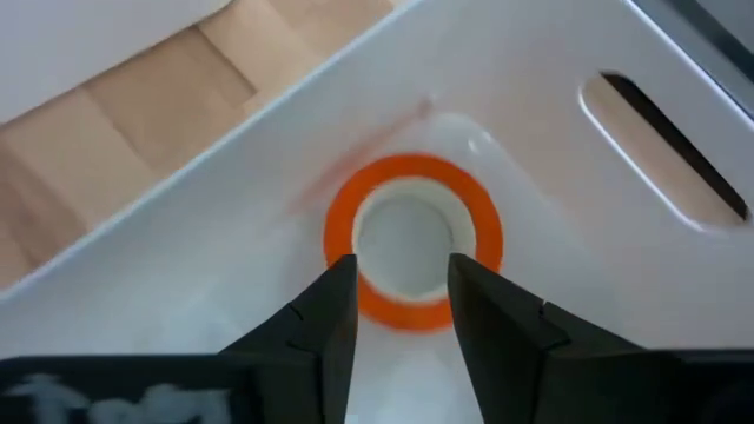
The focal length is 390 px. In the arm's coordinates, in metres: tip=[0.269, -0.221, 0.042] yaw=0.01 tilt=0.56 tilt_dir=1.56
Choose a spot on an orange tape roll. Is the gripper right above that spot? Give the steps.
Orange tape roll: pixel (411, 242)
Going straight down, the gripper lands at: (402, 280)
Error right in the picture ≈ 0.004 m
Error up in the picture ≈ 0.014 m
Picture right, in the arm's axes = (cos(yaw), sin(yaw)) = (cos(0.01), sin(0.01)) = (1.000, 0.010)
Picture up, in the arm's axes = (-sin(yaw), cos(yaw)) = (-0.010, 1.000)
Move = error right · picture right + error up · picture up = 0.004 · (1.000, 0.010) + 0.014 · (-0.010, 1.000) = (0.004, 0.014) m
New position = tip + move = (0.269, -0.221) + (0.004, 0.014) = (0.273, -0.207) m
Length of the move = √(0.004² + 0.014²) = 0.015 m
Lined up (within 0.02 m)? 0.015 < 0.02, so yes
